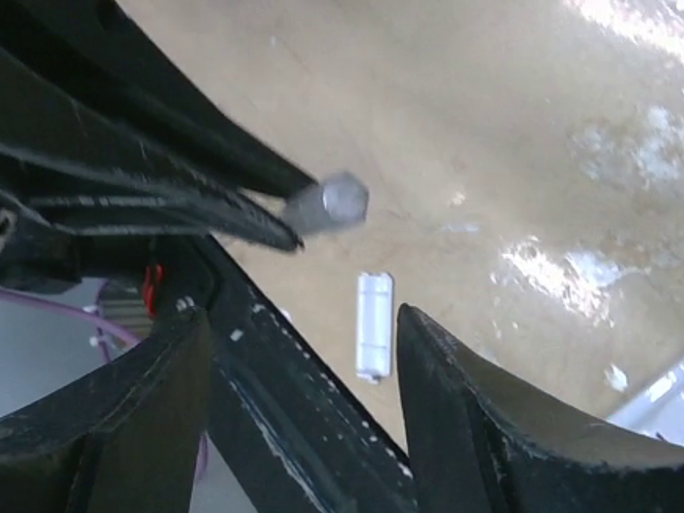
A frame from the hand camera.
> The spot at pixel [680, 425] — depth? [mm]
234 millimetres
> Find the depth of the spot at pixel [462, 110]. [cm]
31.8 centimetres
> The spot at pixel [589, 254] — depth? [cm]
27.6 centimetres
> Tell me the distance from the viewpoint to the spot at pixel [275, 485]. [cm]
39.1 centimetres
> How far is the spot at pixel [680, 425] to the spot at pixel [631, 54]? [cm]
15.2 centimetres
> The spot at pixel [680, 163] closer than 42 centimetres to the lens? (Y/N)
Y
